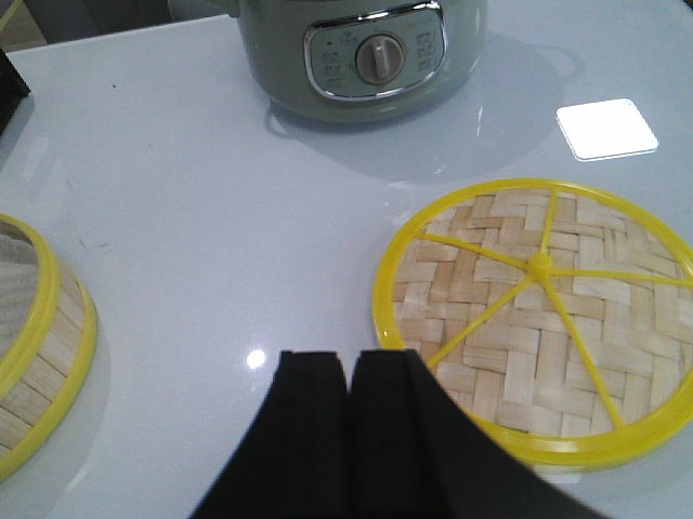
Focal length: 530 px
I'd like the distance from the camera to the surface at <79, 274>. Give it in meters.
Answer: 0.461
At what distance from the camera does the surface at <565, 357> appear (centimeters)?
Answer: 31.6
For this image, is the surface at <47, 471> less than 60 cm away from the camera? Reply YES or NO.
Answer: YES
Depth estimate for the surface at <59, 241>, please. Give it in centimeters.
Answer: 49.1
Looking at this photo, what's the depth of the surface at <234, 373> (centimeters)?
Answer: 37.8
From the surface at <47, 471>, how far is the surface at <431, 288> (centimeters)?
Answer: 28.1
